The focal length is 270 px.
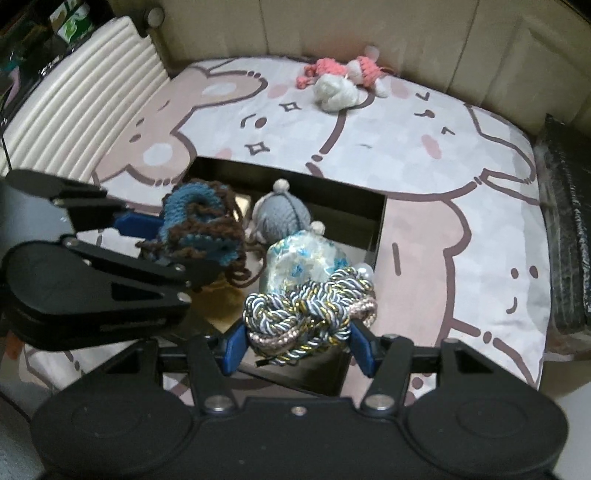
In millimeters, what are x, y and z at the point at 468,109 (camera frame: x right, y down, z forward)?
(291, -254, 361)

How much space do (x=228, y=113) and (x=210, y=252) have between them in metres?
0.30

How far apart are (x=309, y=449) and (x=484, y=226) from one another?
345mm

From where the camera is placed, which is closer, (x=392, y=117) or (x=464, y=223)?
(x=464, y=223)

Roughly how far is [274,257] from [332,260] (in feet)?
0.17

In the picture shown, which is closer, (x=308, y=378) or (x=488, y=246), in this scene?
(x=308, y=378)

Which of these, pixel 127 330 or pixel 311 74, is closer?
pixel 127 330

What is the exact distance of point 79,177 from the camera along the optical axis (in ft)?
1.17

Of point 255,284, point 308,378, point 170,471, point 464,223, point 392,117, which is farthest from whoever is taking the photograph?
point 392,117

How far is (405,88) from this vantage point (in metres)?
0.38

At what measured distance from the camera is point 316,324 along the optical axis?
5.18 inches

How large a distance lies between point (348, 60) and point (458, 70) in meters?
0.20

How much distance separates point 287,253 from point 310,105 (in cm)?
26.7

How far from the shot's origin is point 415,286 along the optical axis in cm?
26.4

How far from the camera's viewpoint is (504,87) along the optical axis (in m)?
0.30

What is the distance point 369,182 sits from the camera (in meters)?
0.32

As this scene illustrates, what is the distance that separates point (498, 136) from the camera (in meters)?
0.35

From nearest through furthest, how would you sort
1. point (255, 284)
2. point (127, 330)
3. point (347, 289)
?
point (127, 330) < point (347, 289) < point (255, 284)

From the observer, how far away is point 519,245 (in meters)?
0.28

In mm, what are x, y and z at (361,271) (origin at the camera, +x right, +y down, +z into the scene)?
(36, 9, 161)

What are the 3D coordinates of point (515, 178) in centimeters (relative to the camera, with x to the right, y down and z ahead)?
(33.1, -12.0, 31.7)

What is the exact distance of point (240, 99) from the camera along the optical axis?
390 millimetres

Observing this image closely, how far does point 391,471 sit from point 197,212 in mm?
184
